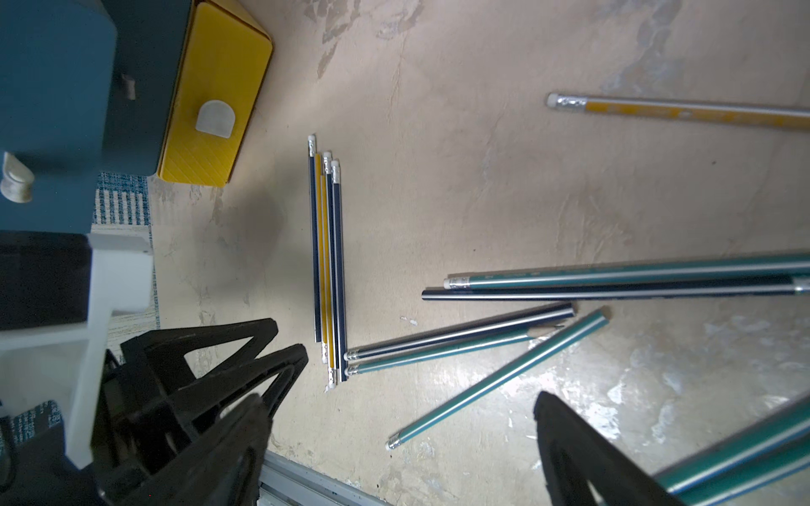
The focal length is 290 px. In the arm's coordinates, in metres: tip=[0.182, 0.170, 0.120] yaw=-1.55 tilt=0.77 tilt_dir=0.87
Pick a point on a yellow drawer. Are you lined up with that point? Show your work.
Yellow drawer: pixel (229, 48)
Spot straight below the gripper: (498, 339)
Error right in the picture ≈ -0.246 m
Error up in the picture ≈ 0.241 m
Picture right, in the arm's axes = (cos(yaw), sin(yaw)) = (cos(-1.55), sin(-1.55)) = (0.021, -1.000)
Picture up, in the arm's axes = (-sin(yaw), cos(yaw)) = (1.000, 0.021)
Move = error right * picture right + error up * picture up = -0.246 * (0.021, -1.000) + 0.241 * (1.000, 0.021) = (0.236, 0.251) m
New position = tip + move = (0.182, 0.170) + (0.236, 0.251) = (0.418, 0.421) m
Distance to move = sqrt(0.236^2 + 0.251^2) = 0.345 m
Lined up (within 0.02 m)? 0.345 >= 0.02, so no
